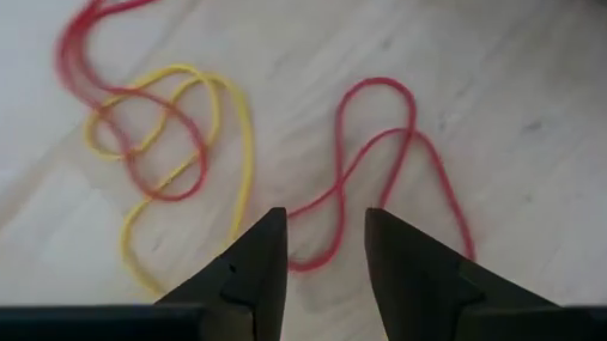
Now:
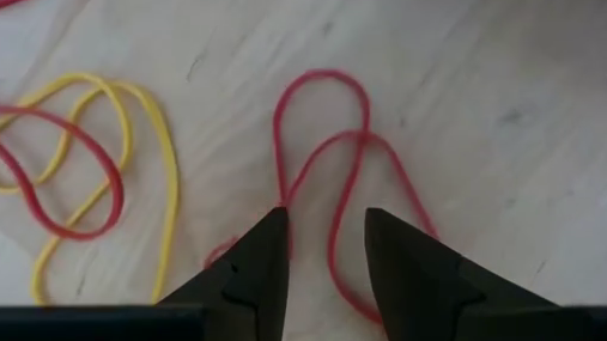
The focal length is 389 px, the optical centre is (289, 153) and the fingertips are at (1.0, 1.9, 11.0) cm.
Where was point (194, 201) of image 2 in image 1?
[265, 176]
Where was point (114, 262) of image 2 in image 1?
[192, 223]
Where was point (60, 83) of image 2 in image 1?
[165, 71]
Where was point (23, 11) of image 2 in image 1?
[141, 14]
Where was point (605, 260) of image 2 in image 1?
[606, 255]
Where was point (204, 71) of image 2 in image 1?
[282, 71]
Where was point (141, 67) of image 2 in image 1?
[232, 64]
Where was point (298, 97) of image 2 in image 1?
[358, 98]
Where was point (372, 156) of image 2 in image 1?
[415, 150]
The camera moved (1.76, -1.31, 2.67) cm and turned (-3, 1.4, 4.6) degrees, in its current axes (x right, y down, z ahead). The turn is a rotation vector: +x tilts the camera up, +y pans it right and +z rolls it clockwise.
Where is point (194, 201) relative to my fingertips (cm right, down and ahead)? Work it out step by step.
In image 1: (265, 176)
Lens distortion: small
Corrected for the turn = (265, 176) rotated by (3, -1.4, -4.6) degrees = (257, 158)
Shift in x = 257 - 194 = 63 px
Pixels from centre = 257 - 289 = -32 px
Depth = (focal length · move right - pixels from centre · move ahead) / shift = (389 · 1.76 - (-32) · 2.67) / 63 = (684.64 - (-85.44)) / 63 = 770.08 / 63 = 12.2 cm
Right of the camera = (x - centre x) · depth / focal length = (194 - 289) · 12.2 / 389 = -3.0 cm
Down from the camera = (y - centre y) · depth / focal length = (201 - 153) · 12.2 / 389 = 1.5 cm
Offset = (right, down, depth) - fingertips = (-3.0, 1.5, 12.2) - (1.0, 1.9, 11.0) = (-4.0, -0.4, 1.2) cm
Between the fingers? maybe
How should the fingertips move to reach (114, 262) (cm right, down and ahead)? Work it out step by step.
In image 1: (192, 223)
Lens distortion: small
Corrected for the turn = (192, 223) rotated by (3, -1.4, -4.6) degrees = (188, 210)
Shift in x = 188 - 114 = 74 px
Pixels from centre = 188 - 289 = -101 px
Depth = (focal length · move right - pixels from centre · move ahead) / shift = (389 · 1.76 - (-101) · 2.67) / 74 = (684.64 - (-269.67)) / 74 = 954.31 / 74 = 12.9 cm
Right of the camera = (x - centre x) · depth / focal length = (114 - 289) · 12.9 / 389 = -5.8 cm
Down from the camera = (y - centre y) · depth / focal length = (262 - 153) · 12.9 / 389 = 3.6 cm
Offset = (right, down, depth) - fingertips = (-5.8, 3.6, 12.9) - (1.0, 1.9, 11.0) = (-6.8, 1.7, 1.9) cm
Between the fingers? no
